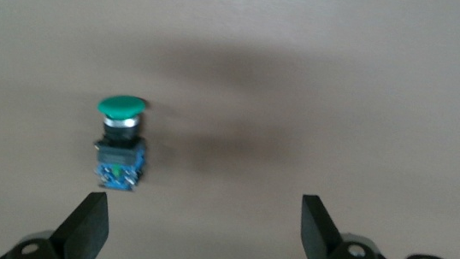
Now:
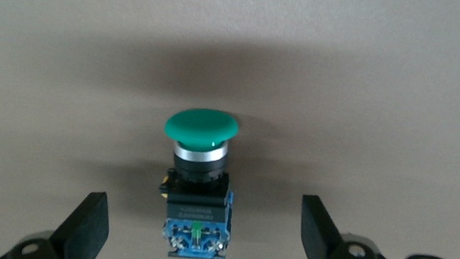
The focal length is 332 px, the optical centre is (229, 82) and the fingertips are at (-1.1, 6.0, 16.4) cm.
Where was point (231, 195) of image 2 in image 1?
[142, 150]
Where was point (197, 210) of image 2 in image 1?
[116, 157]
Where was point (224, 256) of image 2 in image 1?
[135, 190]
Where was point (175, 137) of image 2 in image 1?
[104, 111]
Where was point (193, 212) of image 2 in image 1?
[113, 159]
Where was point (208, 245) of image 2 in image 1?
[124, 181]
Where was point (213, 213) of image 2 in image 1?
[125, 160]
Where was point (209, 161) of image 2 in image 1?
[124, 127]
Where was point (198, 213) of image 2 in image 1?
[116, 159]
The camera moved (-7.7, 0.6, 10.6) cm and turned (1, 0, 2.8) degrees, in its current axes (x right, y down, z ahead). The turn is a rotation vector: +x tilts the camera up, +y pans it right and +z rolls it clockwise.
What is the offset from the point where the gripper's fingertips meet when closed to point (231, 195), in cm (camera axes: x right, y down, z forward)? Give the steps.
Same point in image 1: (142, 150)
Lens distortion: small
Without the rotation = (142, 150) rotated by (-1, 0, -2.8) degrees = (145, 160)
Disparity in x = 145 - 231 = -86 px
Pixels from centre = 145 - 229 = -84 px
Depth = (focal length * move right - pixels from centre * move ahead) / disparity = (332 * (-7.7) - (-84) * 10.6) / (-86) = (-2556.4 - (-890.4)) / (-86) = -1666 / (-86) = 19.4 cm
Right of the camera = (x - centre x) * depth / focal length = (231 - 229) * 19.4 / 332 = 0.1 cm
Down from the camera = (y - centre y) * depth / focal length = (195 - 82) * 19.4 / 332 = 6.6 cm
Offset = (right, down, depth) - fingertips = (0.1, 6.6, 19.4) - (-1.1, 6.0, 16.4) = (1.2, 0.6, 3.0) cm
Between the fingers? no
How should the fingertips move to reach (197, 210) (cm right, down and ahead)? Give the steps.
Same point in image 1: (116, 157)
Lens distortion: small
Without the rotation = (116, 157) rotated by (-1, 0, -2.8) degrees = (119, 169)
Disparity in x = 119 - 197 = -78 px
Pixels from centre = 119 - 229 = -110 px
Depth = (focal length * move right - pixels from centre * move ahead) / disparity = (332 * (-7.7) - (-110) * 10.6) / (-78) = (-2556.4 - (-1166)) / (-78) = -1390.4 / (-78) = 17.8 cm
Right of the camera = (x - centre x) * depth / focal length = (197 - 229) * 17.8 / 332 = -1.7 cm
Down from the camera = (y - centre y) * depth / focal length = (210 - 82) * 17.8 / 332 = 6.9 cm
Offset = (right, down, depth) - fingertips = (-1.7, 6.9, 17.8) - (-1.1, 6.0, 16.4) = (-0.6, 0.9, 1.4) cm
Between the fingers? maybe
